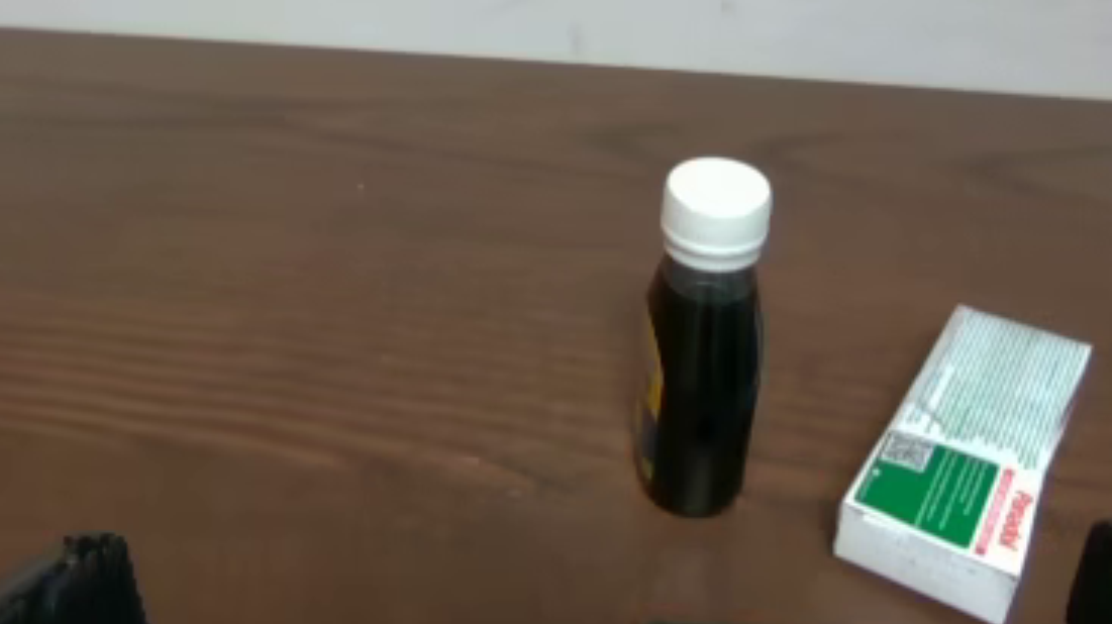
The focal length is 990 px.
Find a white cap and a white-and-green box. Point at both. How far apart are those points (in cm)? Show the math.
White cap: pixel (713, 192), depth ≈ 26.7 cm
White-and-green box: pixel (943, 501), depth ≈ 28.7 cm
Gap across the image ≈ 11.4 cm
Depth gap = 28.7 − 26.7 = 2.0 cm
Straight-line distance = √(gap across the image² + depth gap²) = √(11.4² + 2.0²) = 11.6 cm
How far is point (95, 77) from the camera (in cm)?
58.6
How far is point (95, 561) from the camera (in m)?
0.088
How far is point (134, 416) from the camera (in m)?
0.346
